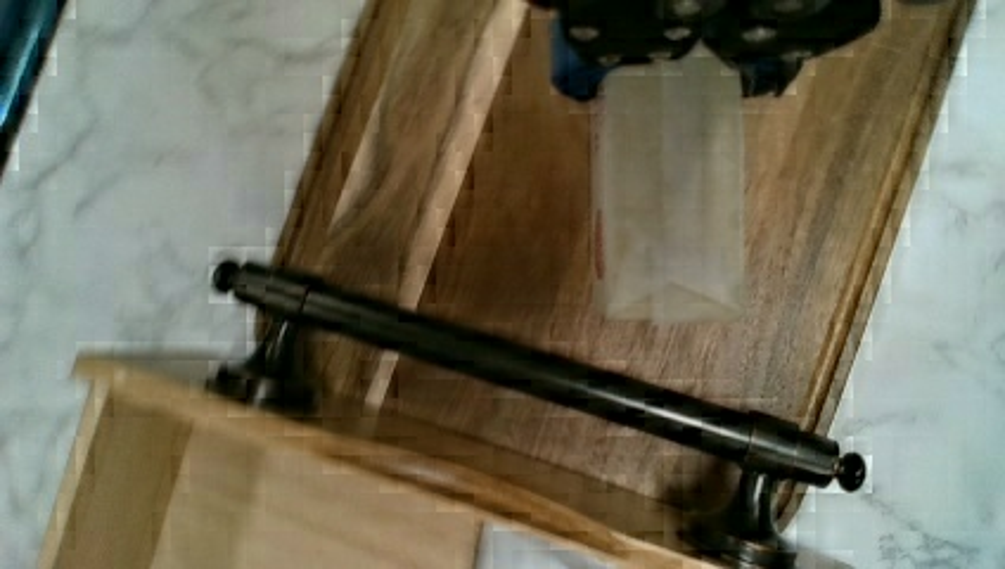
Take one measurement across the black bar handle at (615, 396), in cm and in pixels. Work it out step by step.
Actual size: about 30.5 cm
Opposite edges: (216, 268), (863, 476)
Size in pixels = sqrt((863 - 216)^2 + (476 - 268)^2) = 680 px
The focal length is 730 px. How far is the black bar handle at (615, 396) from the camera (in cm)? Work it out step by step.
Distance = focal length * actual size / size in pixels = 730 * 30.5 / 680 = 32.7 cm
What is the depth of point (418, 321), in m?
0.341
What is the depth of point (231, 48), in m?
0.456
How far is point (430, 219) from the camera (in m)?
0.413
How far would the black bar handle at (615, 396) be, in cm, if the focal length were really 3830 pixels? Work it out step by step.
Distance = focal length * actual size / size in pixels = 3830 * 30.5 / 680 = 171.8 cm
